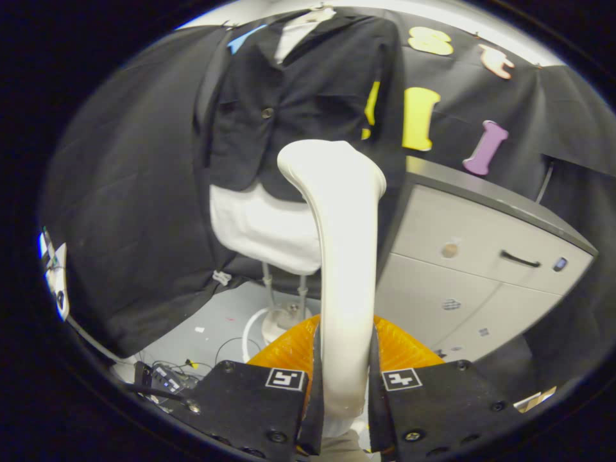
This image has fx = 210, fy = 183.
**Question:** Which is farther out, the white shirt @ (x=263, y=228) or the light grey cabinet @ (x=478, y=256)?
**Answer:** white shirt

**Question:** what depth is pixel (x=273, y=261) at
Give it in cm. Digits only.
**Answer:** 47.6

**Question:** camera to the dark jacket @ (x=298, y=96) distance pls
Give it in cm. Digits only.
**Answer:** 30.8

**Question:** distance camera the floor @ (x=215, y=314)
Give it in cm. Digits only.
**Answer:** 127.8

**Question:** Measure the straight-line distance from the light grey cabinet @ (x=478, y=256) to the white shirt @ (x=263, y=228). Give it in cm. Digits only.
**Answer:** 43.3

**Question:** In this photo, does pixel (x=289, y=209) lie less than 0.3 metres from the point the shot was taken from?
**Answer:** no

